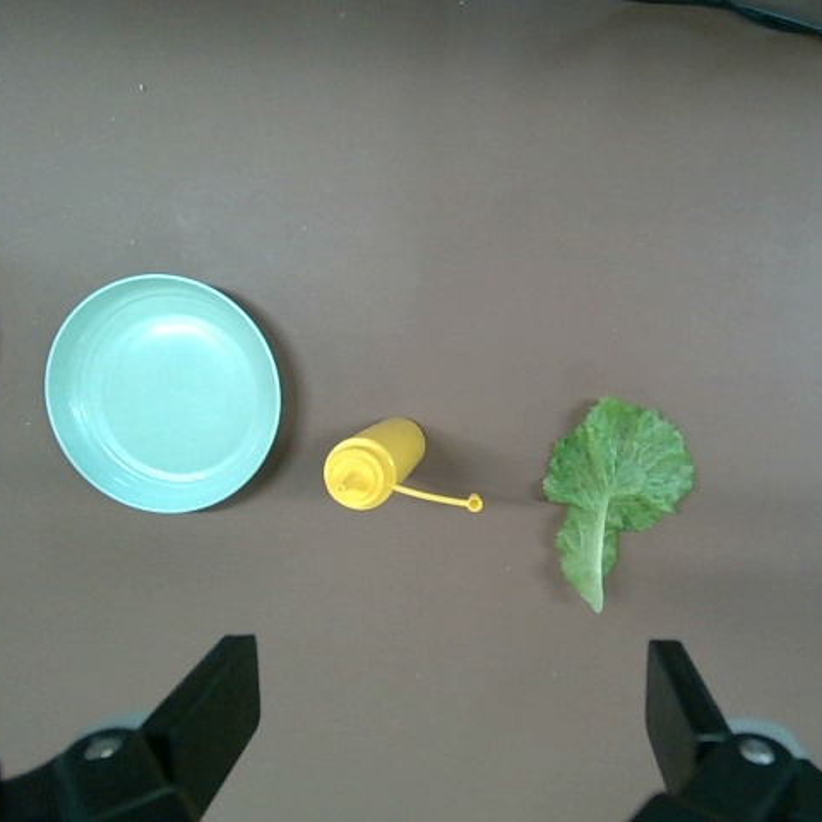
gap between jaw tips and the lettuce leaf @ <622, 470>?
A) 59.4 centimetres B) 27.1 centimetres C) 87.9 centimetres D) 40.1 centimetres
D) 40.1 centimetres
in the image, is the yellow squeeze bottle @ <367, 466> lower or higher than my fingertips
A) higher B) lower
A) higher
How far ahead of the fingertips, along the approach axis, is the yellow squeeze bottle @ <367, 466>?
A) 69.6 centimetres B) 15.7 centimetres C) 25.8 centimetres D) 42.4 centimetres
C) 25.8 centimetres
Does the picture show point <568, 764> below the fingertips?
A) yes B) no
A) yes
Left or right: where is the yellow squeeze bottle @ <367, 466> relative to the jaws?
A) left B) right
A) left
